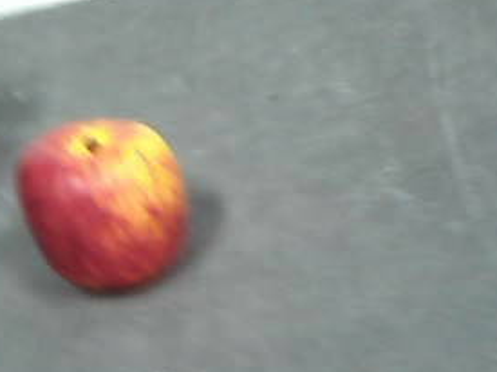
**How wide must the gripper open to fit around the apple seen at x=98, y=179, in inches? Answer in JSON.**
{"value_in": 2.7}

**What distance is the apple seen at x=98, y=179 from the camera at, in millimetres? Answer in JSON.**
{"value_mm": 333}

